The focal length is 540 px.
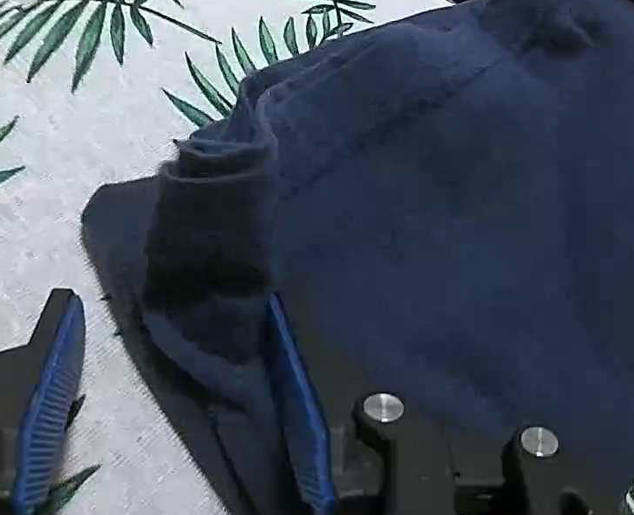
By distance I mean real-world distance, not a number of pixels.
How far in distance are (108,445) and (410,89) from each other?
13.0 centimetres

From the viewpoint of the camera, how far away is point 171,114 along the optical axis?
168mm

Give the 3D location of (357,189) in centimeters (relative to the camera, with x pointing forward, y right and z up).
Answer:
(14.8, 1.1, 1.8)

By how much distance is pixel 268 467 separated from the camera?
0.115m

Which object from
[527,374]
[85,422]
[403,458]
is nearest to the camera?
[403,458]

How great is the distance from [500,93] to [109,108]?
0.424ft

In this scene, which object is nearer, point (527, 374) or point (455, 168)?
point (527, 374)

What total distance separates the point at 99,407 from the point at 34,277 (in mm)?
38

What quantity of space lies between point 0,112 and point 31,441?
115 millimetres

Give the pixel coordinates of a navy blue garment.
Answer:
(487,198)

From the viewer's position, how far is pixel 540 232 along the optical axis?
0.152 m

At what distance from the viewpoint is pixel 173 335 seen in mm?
122

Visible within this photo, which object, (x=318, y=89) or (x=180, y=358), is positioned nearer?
(x=180, y=358)

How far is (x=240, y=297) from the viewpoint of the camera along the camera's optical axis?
122mm

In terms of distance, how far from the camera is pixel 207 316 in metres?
0.121

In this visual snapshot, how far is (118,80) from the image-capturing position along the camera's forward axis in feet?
0.542

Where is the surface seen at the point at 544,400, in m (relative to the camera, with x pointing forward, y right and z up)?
(0.133, 0.063, -0.039)

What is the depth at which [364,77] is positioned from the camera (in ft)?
0.512
